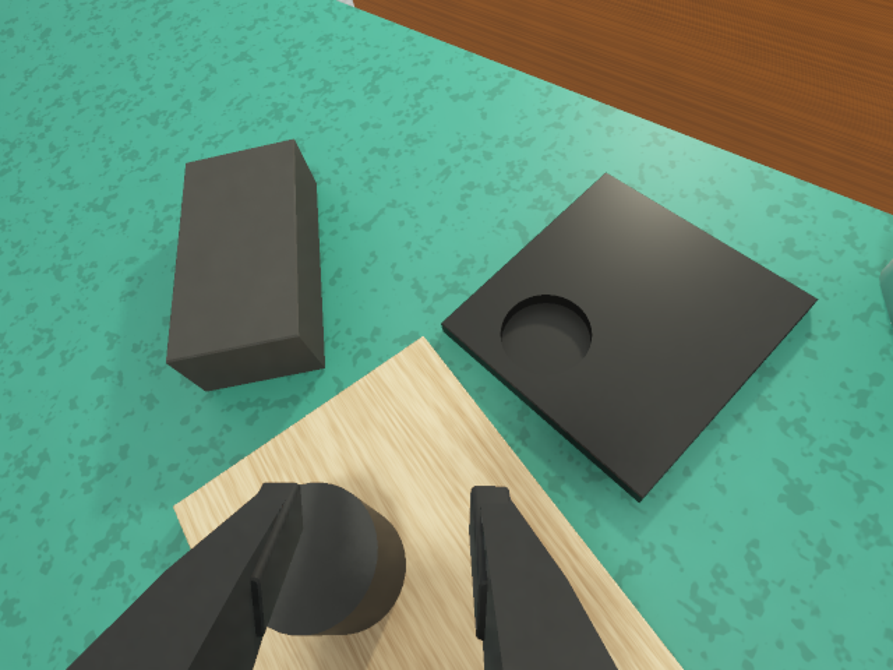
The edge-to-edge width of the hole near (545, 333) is 4.0 cm.
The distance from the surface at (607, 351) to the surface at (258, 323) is 15.0 cm.
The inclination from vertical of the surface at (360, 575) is 90°.
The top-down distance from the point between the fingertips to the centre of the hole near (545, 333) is 10.1 cm.
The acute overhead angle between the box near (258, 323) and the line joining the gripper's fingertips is 81°.
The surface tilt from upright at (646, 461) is 90°.
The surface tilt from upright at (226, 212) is 90°.
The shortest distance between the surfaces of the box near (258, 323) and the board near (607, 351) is 5.8 cm.
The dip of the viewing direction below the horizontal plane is 62°.
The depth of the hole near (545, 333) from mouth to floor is 0.8 cm.
